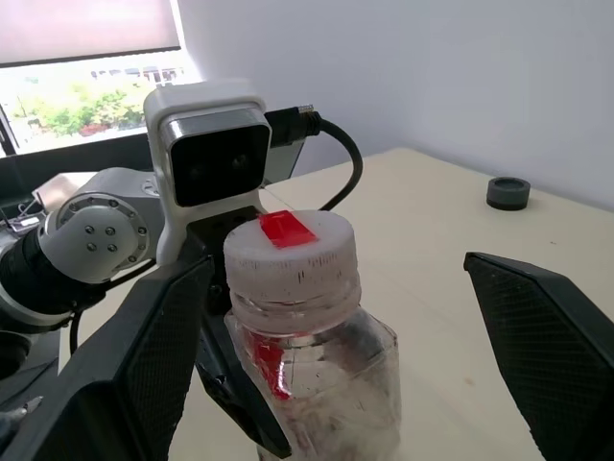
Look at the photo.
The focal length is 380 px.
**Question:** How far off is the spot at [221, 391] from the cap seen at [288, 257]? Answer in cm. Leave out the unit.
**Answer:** 6.0

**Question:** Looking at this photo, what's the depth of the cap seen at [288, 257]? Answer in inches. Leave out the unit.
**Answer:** 3.9

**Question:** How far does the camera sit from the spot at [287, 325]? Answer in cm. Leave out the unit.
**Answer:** 10.8

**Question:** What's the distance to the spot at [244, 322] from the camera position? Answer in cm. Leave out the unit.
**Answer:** 11.3

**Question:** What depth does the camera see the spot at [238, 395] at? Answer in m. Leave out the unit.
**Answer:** 0.126

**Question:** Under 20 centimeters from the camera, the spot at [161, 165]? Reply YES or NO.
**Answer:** YES

